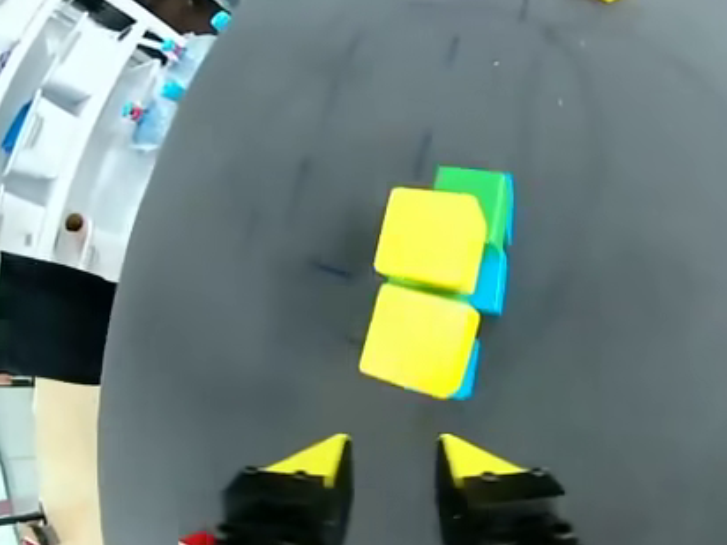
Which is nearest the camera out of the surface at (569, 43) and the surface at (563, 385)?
surface at (563, 385)
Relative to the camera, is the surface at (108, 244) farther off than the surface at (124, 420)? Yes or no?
Yes
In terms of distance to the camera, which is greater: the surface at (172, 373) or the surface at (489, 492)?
surface at (172, 373)
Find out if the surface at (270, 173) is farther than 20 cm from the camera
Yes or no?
Yes
